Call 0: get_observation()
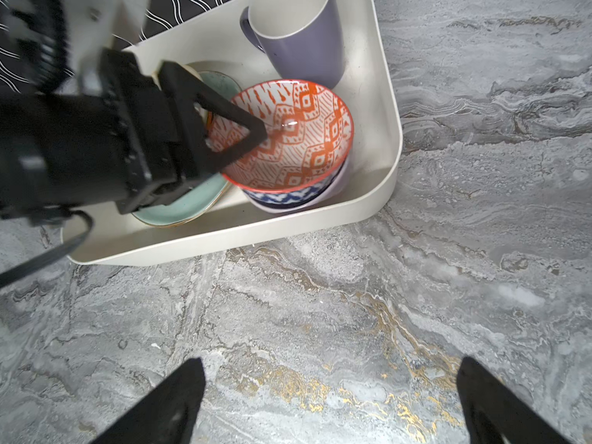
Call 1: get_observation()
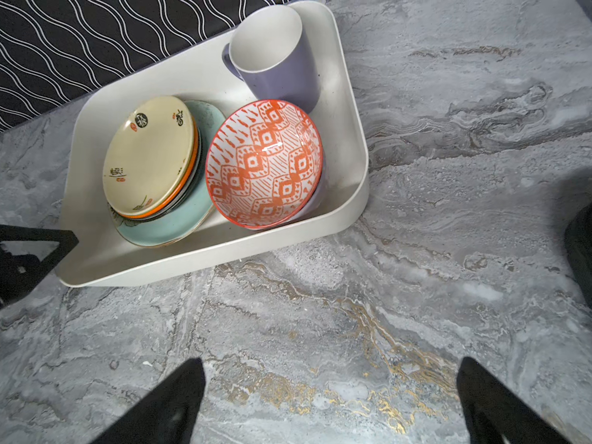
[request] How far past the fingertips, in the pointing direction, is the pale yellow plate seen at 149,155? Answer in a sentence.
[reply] Along the gripper's pointing direction, the pale yellow plate seen at 149,155 lies ahead of the fingertips by 29.0 cm.
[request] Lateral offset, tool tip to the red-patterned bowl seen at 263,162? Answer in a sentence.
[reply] The lateral move that lines the hand up with the red-patterned bowl seen at 263,162 is 7.2 cm left.
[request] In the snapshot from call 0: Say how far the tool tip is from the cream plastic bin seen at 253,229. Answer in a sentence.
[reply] The cream plastic bin seen at 253,229 is located 14.8 cm from the end effector's fingertips.
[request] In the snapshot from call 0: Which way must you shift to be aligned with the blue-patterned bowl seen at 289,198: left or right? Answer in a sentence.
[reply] The side of the gripper that the blue-patterned bowl seen at 289,198 is on is the left.
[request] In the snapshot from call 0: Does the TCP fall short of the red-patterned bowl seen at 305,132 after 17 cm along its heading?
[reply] Yep
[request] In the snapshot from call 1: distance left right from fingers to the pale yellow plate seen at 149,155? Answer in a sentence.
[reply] Relative to the jaws, the side-to-side position of the pale yellow plate seen at 149,155 is 23.8 cm left.
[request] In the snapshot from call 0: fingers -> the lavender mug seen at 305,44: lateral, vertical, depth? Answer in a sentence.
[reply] The arm brings its fingertips to the lavender mug seen at 305,44 by translating the gripper 2.0 cm left, 12.0 cm up and 23.0 cm forward.
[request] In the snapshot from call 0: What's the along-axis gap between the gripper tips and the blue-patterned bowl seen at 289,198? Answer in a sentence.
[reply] The approach-axis offset between the TCP and the blue-patterned bowl seen at 289,198 is 14.5 cm.
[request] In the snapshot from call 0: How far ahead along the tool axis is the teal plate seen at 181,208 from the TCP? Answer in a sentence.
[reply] Along the gripper's pointing direction, the teal plate seen at 181,208 lies ahead of the fingertips by 22.1 cm.
